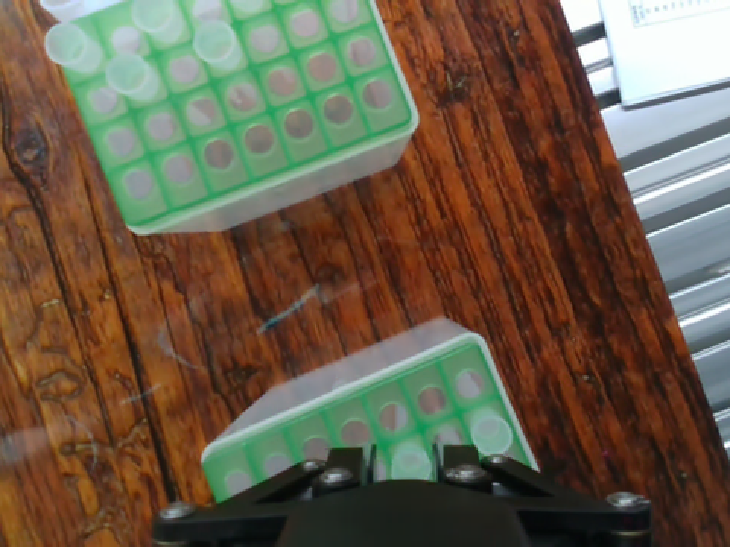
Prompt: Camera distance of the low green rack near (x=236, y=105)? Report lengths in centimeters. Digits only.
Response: 27.4

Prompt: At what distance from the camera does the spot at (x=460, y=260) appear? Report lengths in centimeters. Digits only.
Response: 40.8

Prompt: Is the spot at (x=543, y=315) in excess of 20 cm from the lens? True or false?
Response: True

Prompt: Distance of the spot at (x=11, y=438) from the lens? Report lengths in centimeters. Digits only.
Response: 41.9

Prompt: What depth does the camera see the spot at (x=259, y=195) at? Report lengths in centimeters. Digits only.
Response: 29.4

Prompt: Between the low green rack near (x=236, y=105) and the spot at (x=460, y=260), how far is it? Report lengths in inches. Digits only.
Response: 7.2

